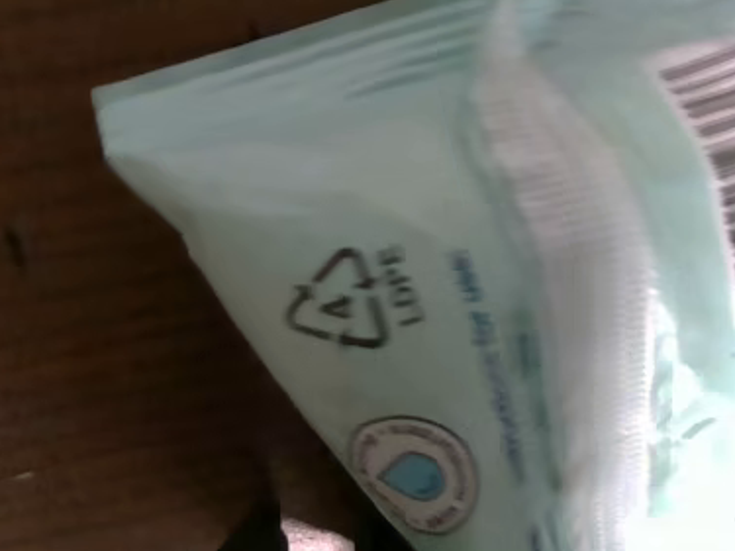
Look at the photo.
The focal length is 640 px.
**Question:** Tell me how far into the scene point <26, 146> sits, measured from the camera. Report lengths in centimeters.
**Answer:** 7.3

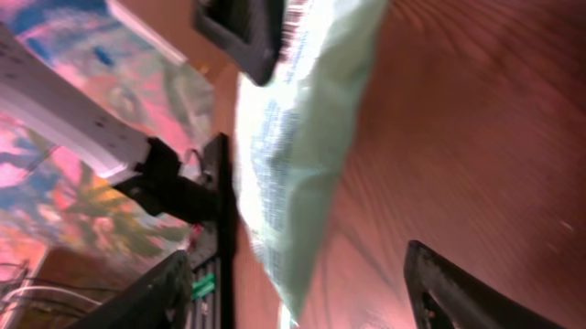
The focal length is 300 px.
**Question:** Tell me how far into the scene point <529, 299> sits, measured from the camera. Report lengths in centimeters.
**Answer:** 19.4

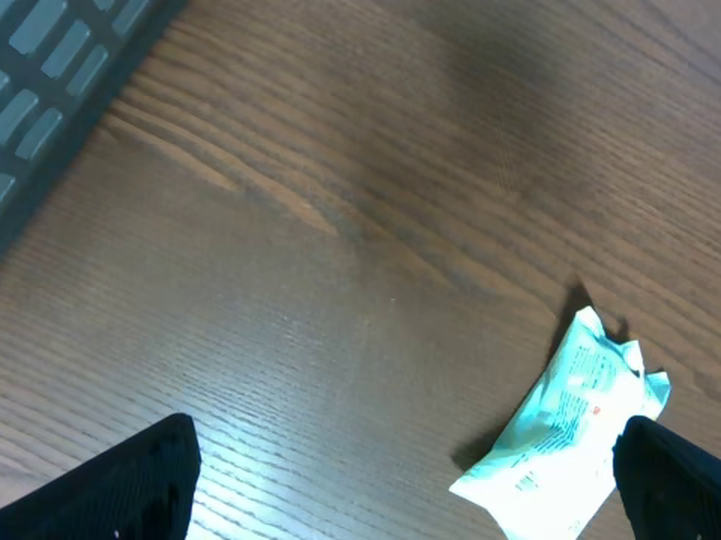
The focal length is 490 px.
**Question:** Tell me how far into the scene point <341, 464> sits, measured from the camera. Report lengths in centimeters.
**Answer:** 28.0

